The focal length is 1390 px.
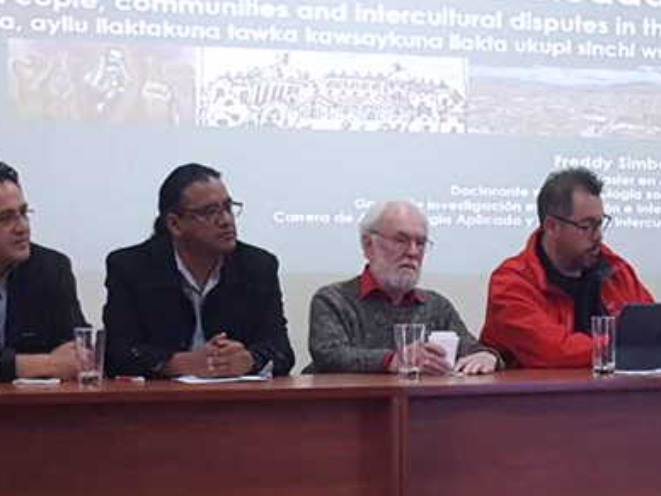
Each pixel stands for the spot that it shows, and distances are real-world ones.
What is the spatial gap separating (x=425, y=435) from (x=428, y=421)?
0.11 feet

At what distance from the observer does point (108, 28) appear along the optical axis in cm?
458

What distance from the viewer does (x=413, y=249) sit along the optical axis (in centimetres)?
388

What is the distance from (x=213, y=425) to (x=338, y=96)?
1931 millimetres

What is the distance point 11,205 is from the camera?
3681 millimetres

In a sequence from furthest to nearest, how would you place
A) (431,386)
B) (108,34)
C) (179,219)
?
(108,34) → (179,219) → (431,386)

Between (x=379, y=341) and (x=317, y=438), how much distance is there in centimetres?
76

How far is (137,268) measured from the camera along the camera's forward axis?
12.5ft

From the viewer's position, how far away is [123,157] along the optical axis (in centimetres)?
462

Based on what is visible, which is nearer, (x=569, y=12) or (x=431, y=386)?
(x=431, y=386)

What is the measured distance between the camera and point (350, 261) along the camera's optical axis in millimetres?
4831

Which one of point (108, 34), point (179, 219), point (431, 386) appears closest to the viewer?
point (431, 386)

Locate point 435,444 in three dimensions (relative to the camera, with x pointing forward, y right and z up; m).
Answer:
(3.22, 0.24, -0.46)

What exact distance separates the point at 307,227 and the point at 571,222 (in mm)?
1182

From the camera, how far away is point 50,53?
4547 millimetres

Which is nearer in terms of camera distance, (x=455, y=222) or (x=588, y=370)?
(x=588, y=370)

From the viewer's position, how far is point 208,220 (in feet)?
12.3

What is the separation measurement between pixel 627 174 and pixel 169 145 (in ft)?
5.51

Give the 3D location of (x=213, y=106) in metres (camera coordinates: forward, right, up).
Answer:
(4.68, -0.39, 0.47)

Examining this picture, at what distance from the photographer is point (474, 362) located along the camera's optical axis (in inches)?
139

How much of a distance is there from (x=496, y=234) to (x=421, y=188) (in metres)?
0.32

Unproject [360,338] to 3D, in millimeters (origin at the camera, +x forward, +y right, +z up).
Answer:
(3882, 84, -253)

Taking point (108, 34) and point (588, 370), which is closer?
point (588, 370)
